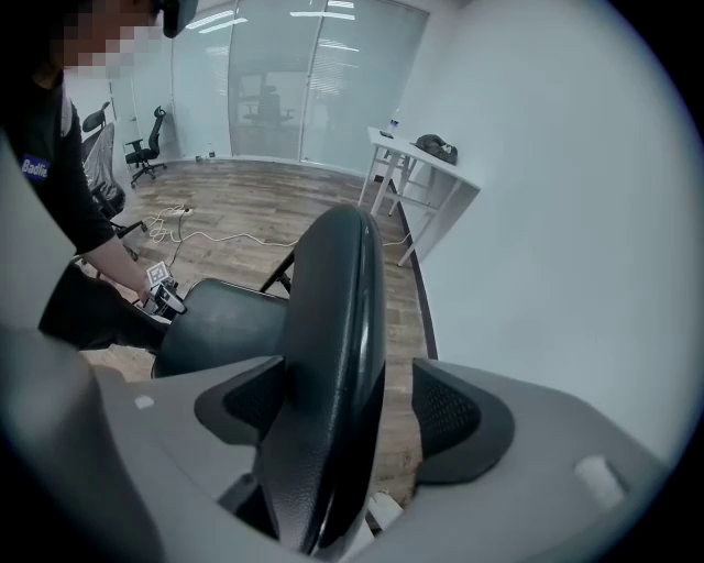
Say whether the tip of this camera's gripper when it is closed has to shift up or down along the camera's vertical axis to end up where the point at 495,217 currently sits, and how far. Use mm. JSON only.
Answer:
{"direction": "up", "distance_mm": 338}

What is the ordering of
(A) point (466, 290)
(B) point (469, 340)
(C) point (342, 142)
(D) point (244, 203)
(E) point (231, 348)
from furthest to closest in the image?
(C) point (342, 142), (D) point (244, 203), (A) point (466, 290), (B) point (469, 340), (E) point (231, 348)

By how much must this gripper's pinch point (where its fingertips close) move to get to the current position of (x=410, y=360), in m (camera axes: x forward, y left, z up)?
(0.771, -0.381, -0.423)

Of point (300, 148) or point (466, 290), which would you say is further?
point (300, 148)

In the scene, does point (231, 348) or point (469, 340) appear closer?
point (231, 348)

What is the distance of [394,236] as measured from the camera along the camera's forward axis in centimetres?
150.0

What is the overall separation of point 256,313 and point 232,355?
0.134 metres

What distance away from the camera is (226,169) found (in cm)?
180.3

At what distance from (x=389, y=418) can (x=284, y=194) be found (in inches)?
80.19

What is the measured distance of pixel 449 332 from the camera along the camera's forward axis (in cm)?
80.6

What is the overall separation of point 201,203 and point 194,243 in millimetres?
638

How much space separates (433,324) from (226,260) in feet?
4.747

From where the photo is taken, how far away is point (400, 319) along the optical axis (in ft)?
3.348

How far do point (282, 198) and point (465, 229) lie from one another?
1607 mm

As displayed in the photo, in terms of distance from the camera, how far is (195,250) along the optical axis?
100.2 cm

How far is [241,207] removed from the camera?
4.462 feet

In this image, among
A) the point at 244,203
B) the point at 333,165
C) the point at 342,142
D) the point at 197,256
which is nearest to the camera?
the point at 197,256

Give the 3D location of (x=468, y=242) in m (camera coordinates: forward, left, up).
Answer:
(0.767, -0.650, 0.193)

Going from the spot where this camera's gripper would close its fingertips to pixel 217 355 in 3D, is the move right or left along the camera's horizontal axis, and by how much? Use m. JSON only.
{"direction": "left", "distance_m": 0.337}

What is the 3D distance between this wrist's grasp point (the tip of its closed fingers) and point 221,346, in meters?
0.443

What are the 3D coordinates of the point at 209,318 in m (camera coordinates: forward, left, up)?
(0.399, 0.399, -0.117)

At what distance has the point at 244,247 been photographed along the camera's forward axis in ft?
3.612

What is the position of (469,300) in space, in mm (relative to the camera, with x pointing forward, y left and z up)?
(714, -608, -111)

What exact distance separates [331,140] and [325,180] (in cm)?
64.0

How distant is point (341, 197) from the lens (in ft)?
5.718

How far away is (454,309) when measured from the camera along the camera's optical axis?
0.803 meters

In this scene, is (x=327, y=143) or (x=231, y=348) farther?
(x=327, y=143)
